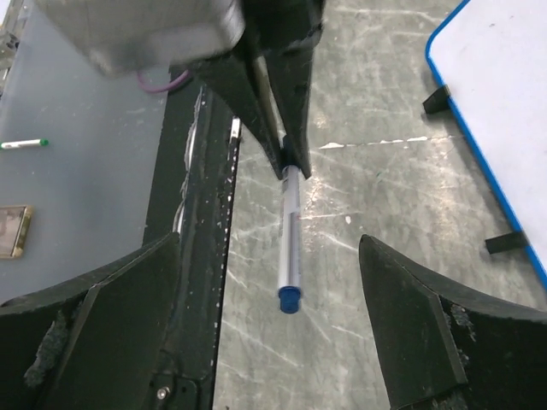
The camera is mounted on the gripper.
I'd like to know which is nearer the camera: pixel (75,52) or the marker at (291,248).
The marker at (291,248) is closer.
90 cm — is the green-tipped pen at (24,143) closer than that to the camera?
Yes.
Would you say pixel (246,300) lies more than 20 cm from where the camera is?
Yes.
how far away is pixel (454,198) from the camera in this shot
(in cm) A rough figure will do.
The depth is 32 cm.
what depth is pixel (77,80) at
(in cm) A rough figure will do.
About 56 cm from the camera.
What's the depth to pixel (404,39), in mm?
It's 386 mm away.
